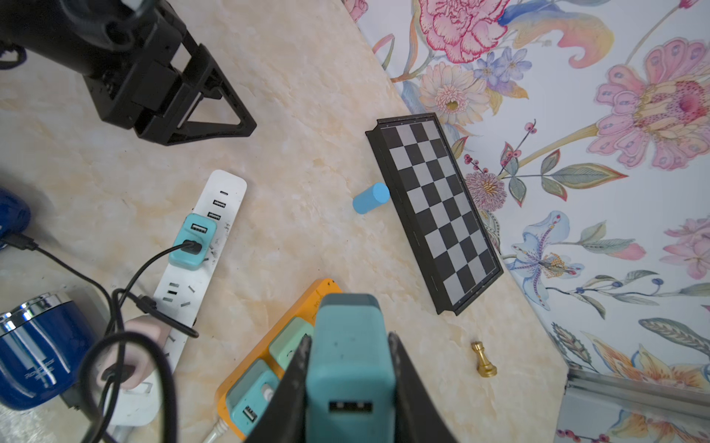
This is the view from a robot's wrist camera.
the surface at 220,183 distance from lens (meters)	0.282
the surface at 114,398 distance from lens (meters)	0.180
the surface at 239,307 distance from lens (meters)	0.279
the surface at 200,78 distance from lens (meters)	0.159
